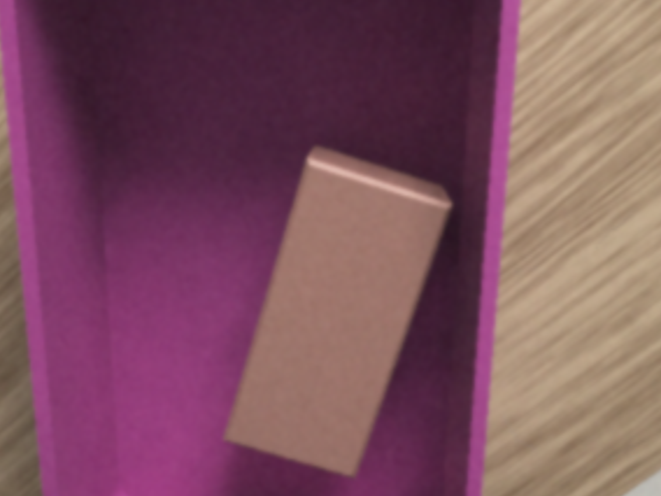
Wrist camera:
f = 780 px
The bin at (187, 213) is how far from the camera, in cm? 23.7 cm
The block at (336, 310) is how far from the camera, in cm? 20.7 cm
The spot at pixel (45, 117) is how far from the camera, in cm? 19.6 cm
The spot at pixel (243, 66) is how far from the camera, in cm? 22.7 cm
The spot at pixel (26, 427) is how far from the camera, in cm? 26.0 cm
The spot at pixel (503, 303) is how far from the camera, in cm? 24.2 cm
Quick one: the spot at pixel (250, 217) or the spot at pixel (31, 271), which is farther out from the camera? the spot at pixel (250, 217)
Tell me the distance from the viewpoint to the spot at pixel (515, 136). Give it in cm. 23.0 cm
